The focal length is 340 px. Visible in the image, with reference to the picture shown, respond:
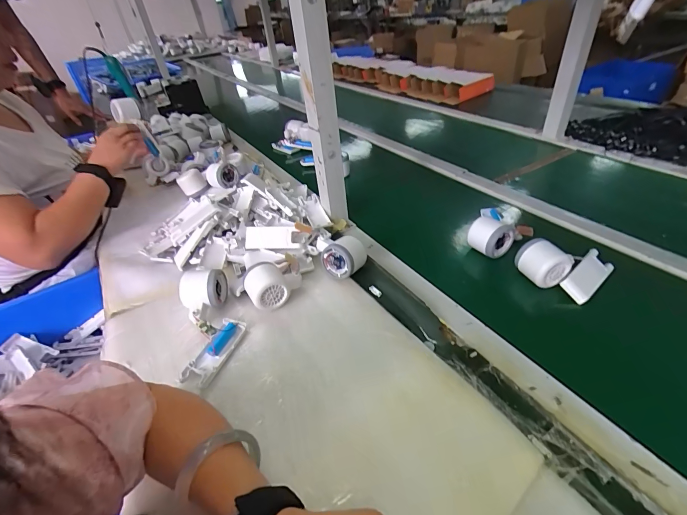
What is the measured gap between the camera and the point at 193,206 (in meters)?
0.67

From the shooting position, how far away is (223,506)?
0.26 metres

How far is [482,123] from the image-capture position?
3.628 feet

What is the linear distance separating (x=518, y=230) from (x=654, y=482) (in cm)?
39.6

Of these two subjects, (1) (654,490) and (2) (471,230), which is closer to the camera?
(1) (654,490)

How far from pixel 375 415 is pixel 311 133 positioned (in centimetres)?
89.6

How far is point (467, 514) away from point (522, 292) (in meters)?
0.35

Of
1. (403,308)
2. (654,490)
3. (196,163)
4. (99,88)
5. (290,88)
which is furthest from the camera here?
(290,88)

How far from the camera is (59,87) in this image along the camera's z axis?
4.366ft

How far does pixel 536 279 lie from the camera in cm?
50.6

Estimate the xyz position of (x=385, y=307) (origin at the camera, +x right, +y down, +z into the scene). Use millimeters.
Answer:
(61, 74, 505)

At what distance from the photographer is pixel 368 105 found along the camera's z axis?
1528mm

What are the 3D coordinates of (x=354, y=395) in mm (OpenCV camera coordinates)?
(12, 158, 392)

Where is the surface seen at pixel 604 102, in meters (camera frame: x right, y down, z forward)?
(0.844, -0.502, 1.108)

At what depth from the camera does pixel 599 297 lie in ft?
1.60

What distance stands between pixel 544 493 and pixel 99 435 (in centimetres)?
37.0

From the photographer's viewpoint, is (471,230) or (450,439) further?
(471,230)

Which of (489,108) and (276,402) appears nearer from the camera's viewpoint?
(276,402)

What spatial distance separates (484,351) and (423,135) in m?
1.26

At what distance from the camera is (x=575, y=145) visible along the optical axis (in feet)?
2.95

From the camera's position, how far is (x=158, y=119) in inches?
48.33

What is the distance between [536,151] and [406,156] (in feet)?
1.29

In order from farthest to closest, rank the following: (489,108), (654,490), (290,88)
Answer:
(290,88) > (489,108) > (654,490)
